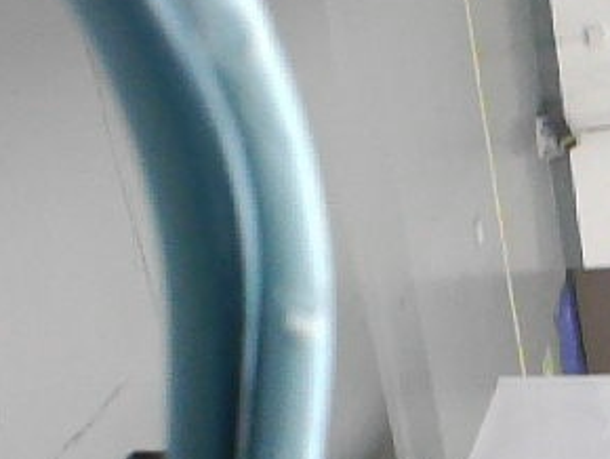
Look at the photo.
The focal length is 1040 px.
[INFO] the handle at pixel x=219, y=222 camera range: 7.9 cm
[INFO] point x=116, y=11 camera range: 7.1 cm
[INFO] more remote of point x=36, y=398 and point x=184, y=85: point x=36, y=398
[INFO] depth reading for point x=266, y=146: 8.6 cm
